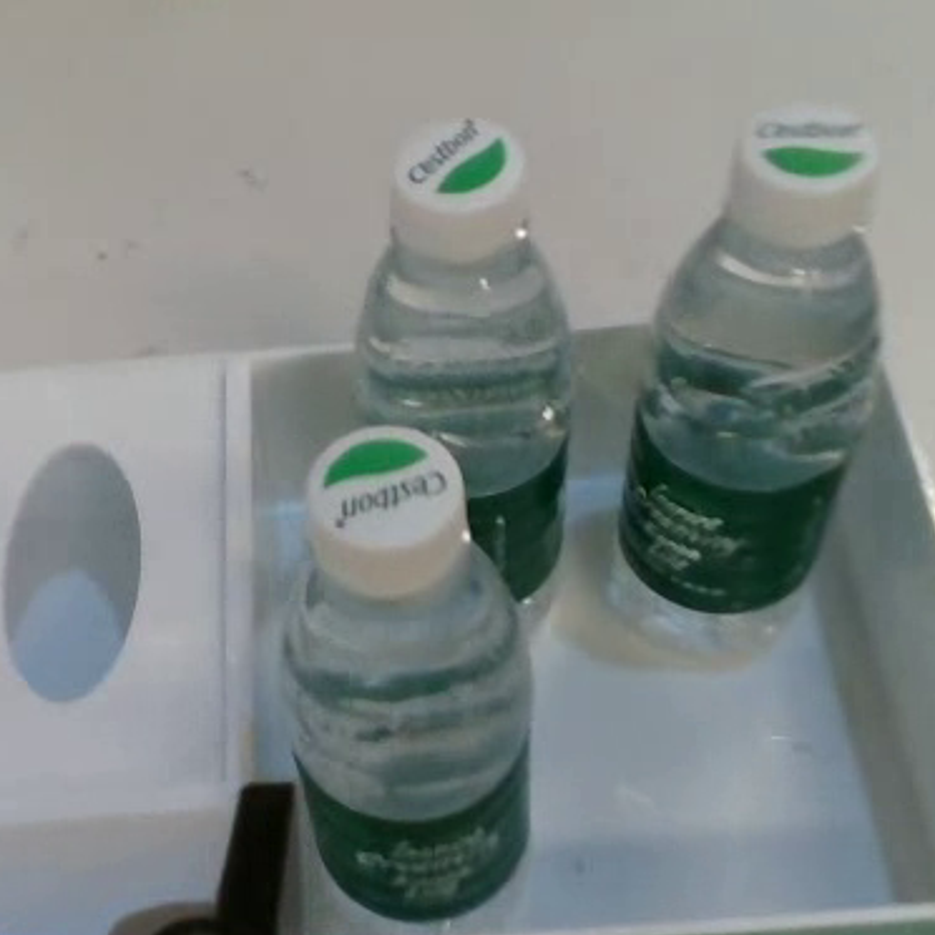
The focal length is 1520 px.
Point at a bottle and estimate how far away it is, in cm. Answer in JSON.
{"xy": [463, 345], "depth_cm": 37.9}
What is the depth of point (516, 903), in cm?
42.5
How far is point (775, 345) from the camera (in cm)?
37.1
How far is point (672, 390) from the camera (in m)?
0.397
